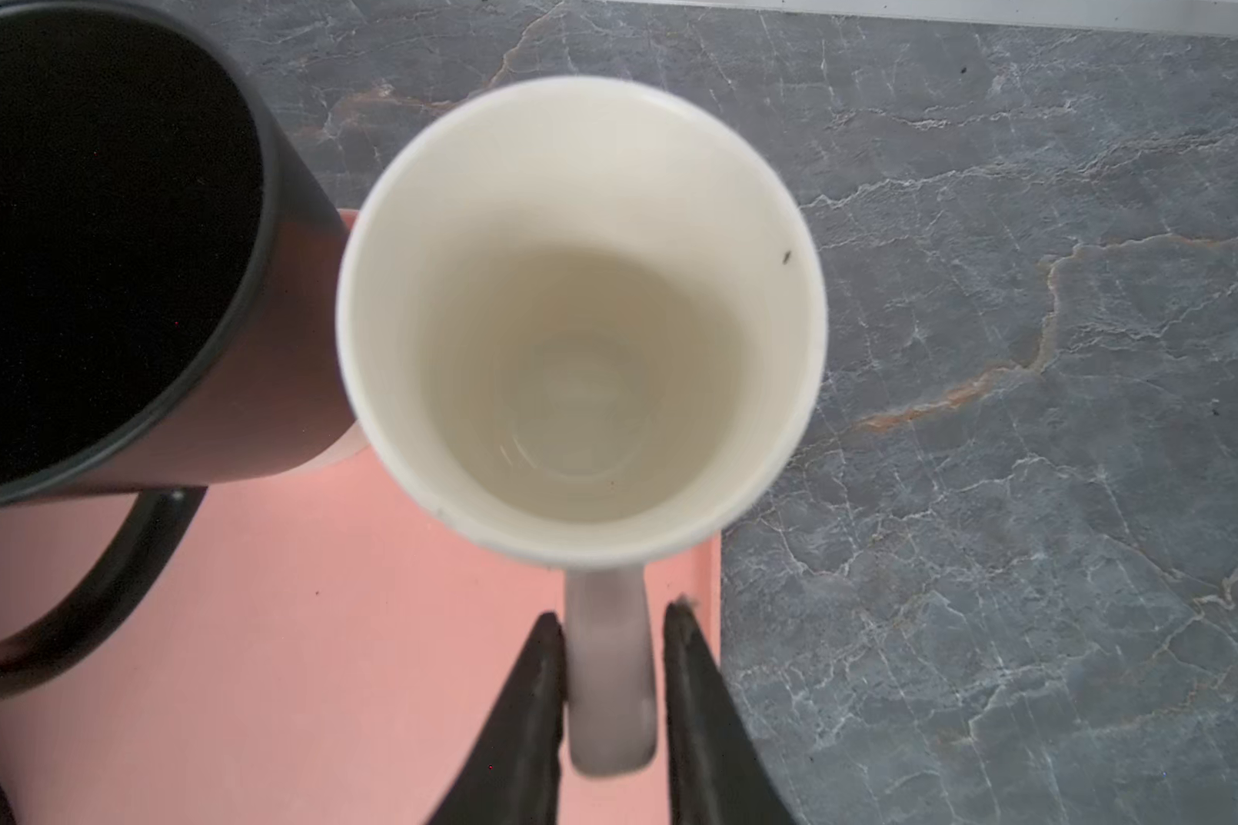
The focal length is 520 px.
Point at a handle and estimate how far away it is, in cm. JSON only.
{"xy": [87, 621], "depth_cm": 11.6}
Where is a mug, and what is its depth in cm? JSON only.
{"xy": [102, 234], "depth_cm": 13.3}
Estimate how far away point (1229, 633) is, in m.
0.18
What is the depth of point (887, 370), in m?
0.20
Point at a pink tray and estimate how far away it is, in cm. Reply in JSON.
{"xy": [292, 688], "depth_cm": 16.0}
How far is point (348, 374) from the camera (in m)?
0.08
